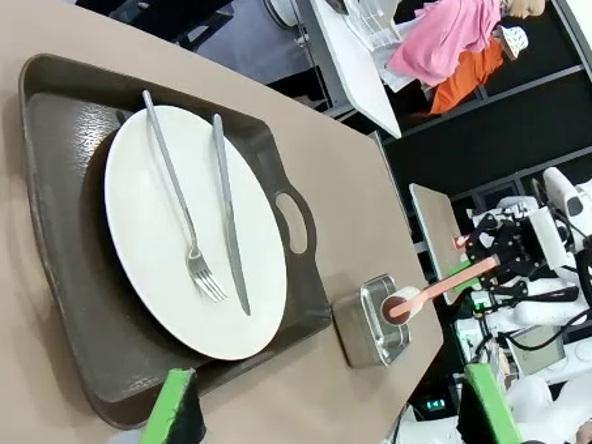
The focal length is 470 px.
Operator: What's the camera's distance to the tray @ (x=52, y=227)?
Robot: Roughly 319mm.
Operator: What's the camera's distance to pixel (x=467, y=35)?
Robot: Roughly 2010mm.
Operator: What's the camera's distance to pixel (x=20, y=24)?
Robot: Roughly 339mm.
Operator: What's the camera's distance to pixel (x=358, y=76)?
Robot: Roughly 1506mm.
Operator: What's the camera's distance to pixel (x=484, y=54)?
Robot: Roughly 3019mm.
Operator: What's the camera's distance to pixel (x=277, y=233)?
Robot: Roughly 567mm.
